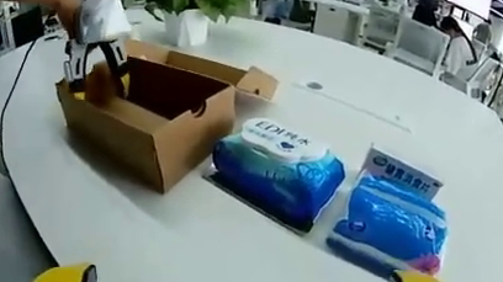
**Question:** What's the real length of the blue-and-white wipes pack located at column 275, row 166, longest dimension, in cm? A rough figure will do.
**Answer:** approximately 14 centimetres

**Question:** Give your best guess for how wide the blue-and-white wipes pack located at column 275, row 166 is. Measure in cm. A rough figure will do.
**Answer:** approximately 10 centimetres

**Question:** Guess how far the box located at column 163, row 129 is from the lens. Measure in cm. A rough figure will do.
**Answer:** approximately 27 centimetres

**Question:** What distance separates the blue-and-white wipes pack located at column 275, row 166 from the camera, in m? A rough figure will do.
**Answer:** approximately 0.28 metres

